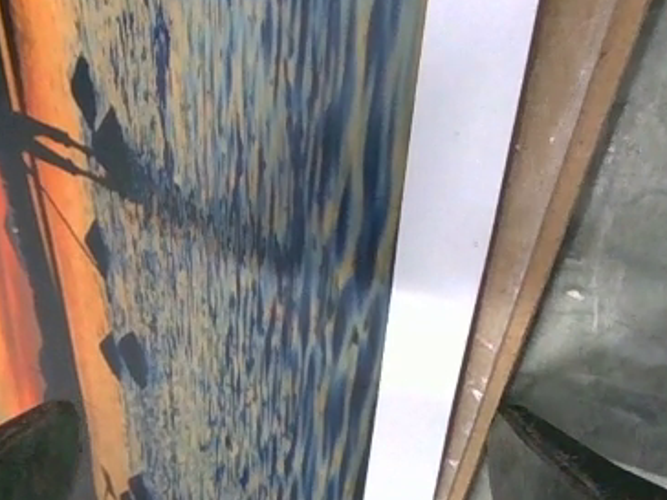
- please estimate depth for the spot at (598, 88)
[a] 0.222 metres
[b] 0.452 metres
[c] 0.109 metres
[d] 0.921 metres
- c
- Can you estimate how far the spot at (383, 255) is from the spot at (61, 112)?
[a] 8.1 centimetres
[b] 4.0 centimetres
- a
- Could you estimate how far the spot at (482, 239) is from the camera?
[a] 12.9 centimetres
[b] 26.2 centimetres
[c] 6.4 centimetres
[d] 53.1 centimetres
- a
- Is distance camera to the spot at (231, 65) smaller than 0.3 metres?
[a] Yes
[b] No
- a
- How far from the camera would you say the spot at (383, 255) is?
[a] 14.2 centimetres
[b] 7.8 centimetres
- a
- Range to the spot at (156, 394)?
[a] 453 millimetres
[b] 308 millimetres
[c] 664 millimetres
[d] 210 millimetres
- d
